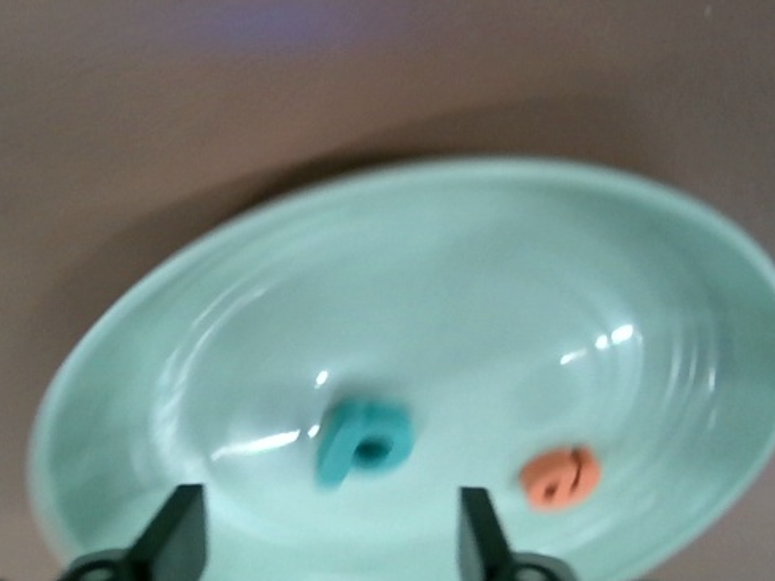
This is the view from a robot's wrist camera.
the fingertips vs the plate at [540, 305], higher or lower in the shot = Lower.
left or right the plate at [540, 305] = Right.
